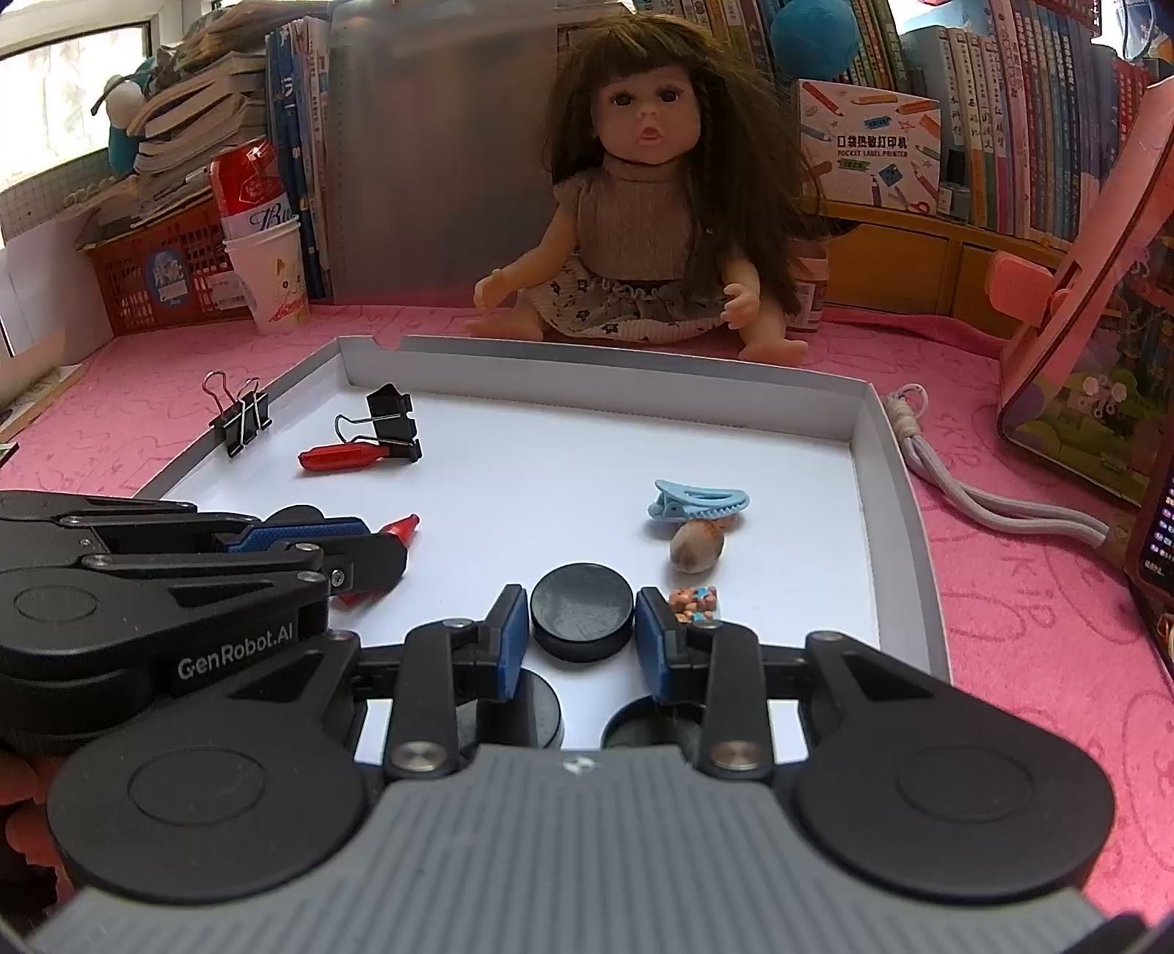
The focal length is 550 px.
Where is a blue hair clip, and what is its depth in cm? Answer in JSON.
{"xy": [679, 501], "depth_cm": 20.4}
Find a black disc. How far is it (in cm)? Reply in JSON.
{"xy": [580, 607], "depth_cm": 16.4}
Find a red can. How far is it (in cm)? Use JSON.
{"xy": [246, 183], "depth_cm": 35.9}
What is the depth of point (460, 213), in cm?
42.9
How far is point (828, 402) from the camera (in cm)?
24.4
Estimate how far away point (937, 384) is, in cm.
30.2
